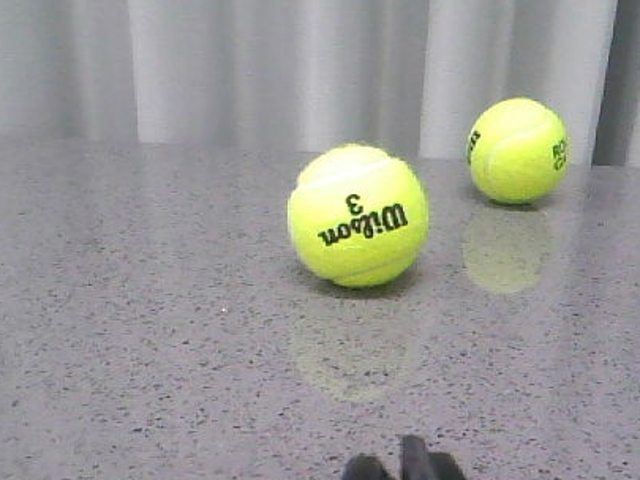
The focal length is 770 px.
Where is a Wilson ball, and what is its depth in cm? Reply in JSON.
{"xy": [357, 213], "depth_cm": 36.4}
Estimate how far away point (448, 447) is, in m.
0.27
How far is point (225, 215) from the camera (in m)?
0.51
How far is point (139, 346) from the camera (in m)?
0.33
